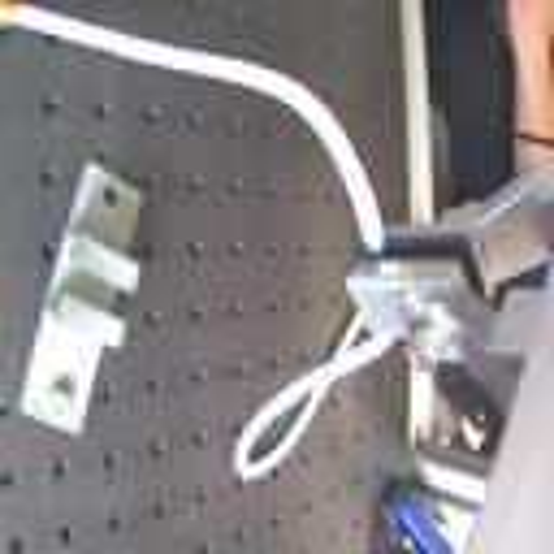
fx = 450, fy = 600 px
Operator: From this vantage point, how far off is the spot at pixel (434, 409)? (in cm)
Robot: Roughly 37.1 cm.
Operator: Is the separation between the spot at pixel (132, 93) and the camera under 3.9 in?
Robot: No.
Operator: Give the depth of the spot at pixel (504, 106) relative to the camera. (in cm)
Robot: Roughly 82.7 cm.
